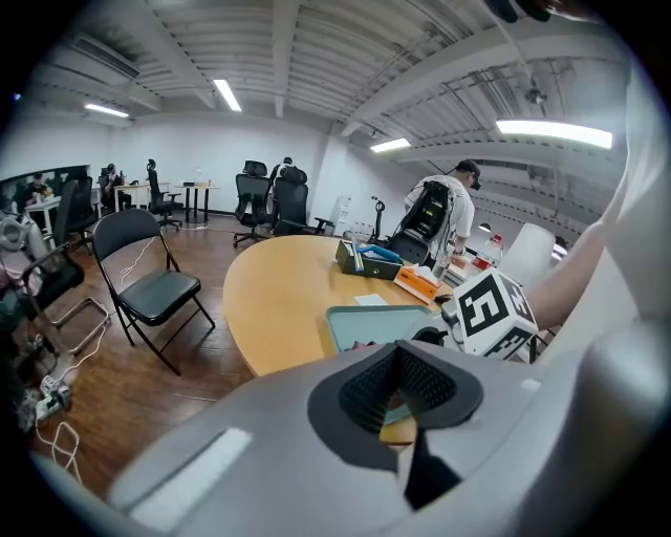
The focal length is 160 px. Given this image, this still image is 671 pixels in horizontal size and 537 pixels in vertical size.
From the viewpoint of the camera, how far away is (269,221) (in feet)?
7.239

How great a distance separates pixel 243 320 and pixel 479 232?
245.31 inches

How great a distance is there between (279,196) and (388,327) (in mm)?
1682

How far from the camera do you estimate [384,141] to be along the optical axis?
346.8cm

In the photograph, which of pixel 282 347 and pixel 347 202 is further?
pixel 347 202

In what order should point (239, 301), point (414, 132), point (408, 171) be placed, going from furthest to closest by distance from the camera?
point (408, 171)
point (414, 132)
point (239, 301)

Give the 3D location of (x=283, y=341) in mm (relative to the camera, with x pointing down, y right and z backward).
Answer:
(125, -92, -245)

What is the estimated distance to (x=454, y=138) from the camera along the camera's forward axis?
2.225 m

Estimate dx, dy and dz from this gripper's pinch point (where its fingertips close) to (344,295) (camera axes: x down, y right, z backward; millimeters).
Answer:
(23, 9, -317)

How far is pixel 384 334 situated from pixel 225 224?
3.766m

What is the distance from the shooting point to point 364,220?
455.0cm

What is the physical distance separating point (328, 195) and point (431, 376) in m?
4.432

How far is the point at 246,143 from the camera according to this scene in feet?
9.341

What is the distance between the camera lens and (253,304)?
298 mm

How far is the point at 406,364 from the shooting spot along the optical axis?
0.271 ft

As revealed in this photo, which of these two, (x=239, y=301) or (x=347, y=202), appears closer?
(x=239, y=301)

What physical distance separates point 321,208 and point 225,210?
2.467m

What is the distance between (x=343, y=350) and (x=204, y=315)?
1.161 metres

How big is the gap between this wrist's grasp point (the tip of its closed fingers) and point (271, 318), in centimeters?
22.4

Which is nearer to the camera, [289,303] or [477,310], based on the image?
[477,310]

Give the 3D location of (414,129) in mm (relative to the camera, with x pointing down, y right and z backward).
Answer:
(-2924, 1618, -2525)

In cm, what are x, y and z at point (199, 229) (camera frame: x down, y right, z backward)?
(-72.4, -262.0, -239.3)

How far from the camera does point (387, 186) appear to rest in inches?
170.13

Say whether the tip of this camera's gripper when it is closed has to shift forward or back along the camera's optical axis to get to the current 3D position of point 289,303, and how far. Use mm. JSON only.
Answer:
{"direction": "forward", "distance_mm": 225}

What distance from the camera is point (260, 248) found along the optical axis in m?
0.552

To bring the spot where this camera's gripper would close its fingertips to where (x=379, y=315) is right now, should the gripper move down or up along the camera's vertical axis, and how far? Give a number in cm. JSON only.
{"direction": "down", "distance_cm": 6.7}

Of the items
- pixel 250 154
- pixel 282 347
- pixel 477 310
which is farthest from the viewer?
pixel 250 154
